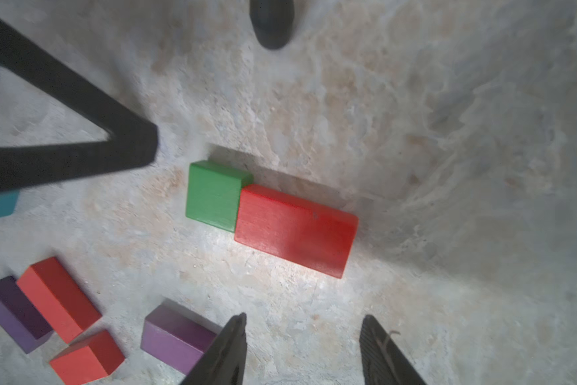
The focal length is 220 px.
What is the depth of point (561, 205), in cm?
10.0
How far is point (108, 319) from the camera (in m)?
0.19
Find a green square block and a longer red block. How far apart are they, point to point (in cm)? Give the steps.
Green square block: at (214, 195), depth ≈ 11.9 cm
Longer red block: at (295, 229), depth ≈ 11.4 cm
Difference across the image ≈ 4.6 cm
Depth difference = 11.9 − 11.4 = 0.5 cm
Straight-line distance = √(difference across the image² + depth difference²) = √(4.6² + 0.5²) = 4.6 cm
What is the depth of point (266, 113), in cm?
12.1
